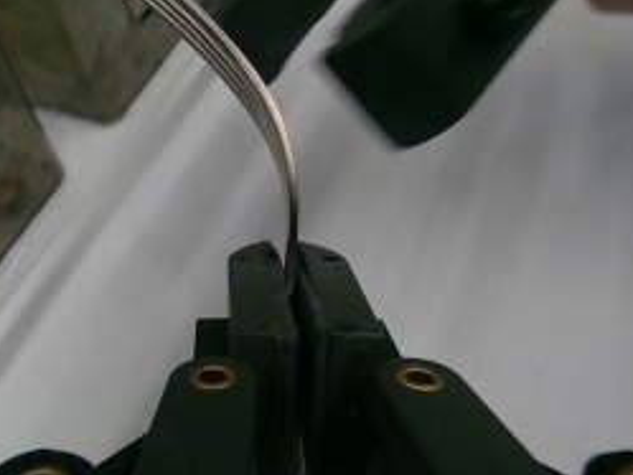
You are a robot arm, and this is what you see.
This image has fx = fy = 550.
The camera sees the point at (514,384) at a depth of 18.9 centimeters.
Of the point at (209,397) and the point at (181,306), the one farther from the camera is the point at (181,306).
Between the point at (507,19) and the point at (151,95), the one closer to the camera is the point at (507,19).
